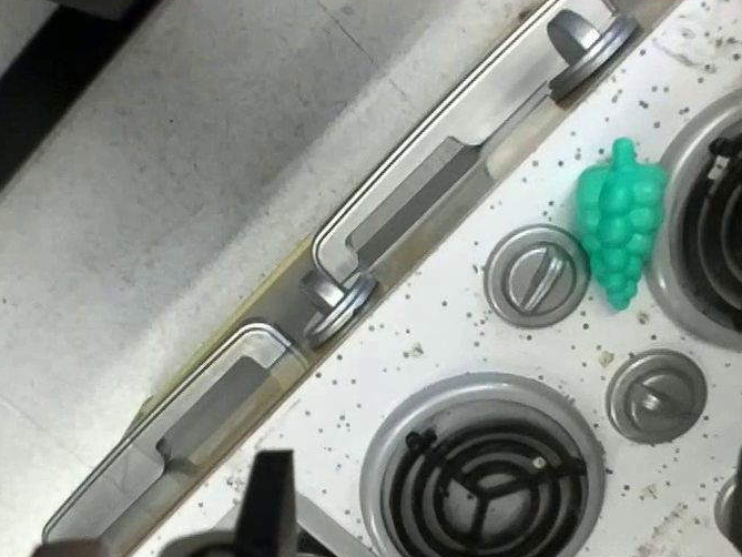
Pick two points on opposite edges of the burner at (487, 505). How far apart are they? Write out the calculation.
Real span ≈ 10.5 cm
Opposite edges: (393, 515), (586, 496)
Span in the image = sqrt((586 - 393)^2 + (515 - 496)^2) = 194 px
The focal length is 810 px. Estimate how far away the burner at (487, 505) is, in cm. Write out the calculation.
Distance = focal length * real span / span in the image = 810 * 10.5 / 194 = 43.8 cm
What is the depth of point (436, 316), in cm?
42.1
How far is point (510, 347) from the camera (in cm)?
42.7
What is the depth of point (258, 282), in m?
0.994
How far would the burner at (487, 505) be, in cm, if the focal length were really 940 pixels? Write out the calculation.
Distance = focal length * real span / span in the image = 940 * 10.5 / 194 = 50.9 cm
